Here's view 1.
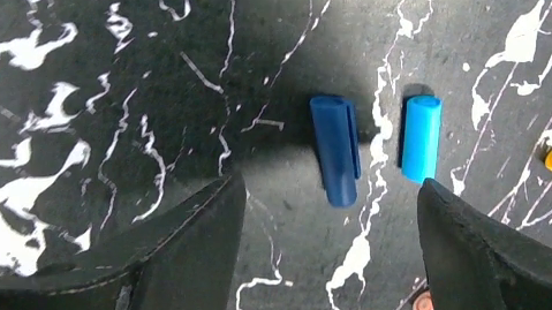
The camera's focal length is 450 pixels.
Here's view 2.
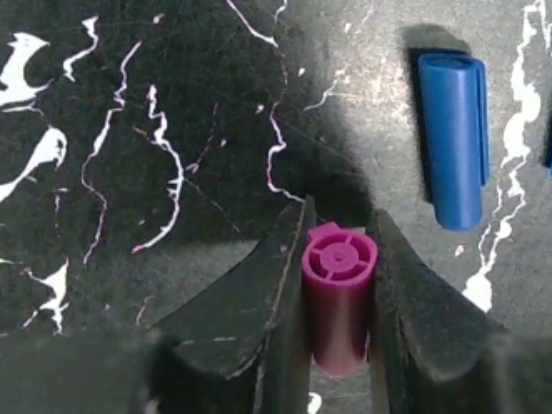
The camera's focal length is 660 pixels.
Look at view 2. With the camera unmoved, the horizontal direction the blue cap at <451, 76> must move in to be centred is left.
